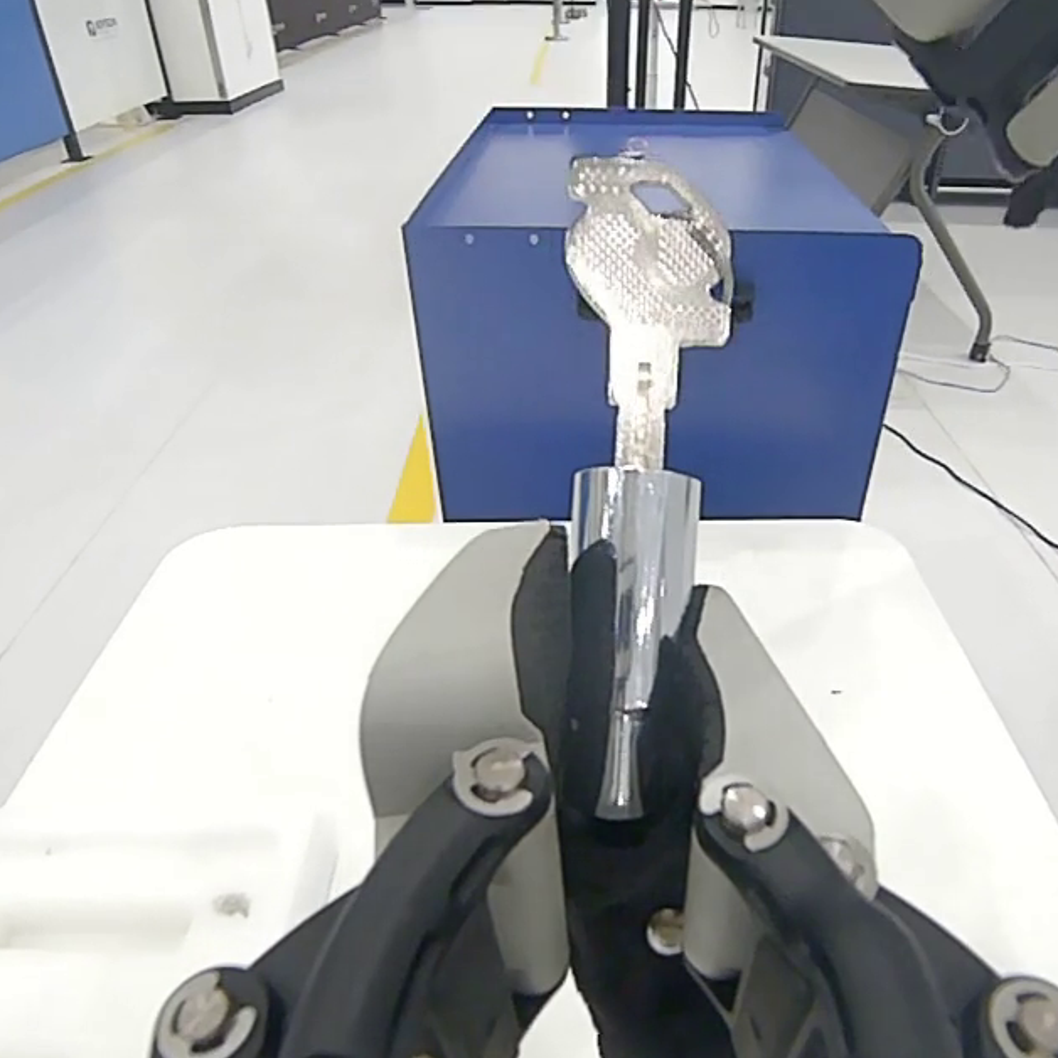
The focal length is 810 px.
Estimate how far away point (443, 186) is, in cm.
72.2
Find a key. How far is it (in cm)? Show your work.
Location: (652, 272)
Opposite edges: (599, 314), (730, 309)
Apparent size = sqrt((730 - 599)^2 + (314 - 309)^2) = 131 px
True size ≈ 2.1 cm
Depth = focal length * true size / apparent size = 810 * 2.1 / 131 = 13.0 cm
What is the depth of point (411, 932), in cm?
7.6
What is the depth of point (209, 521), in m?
1.702
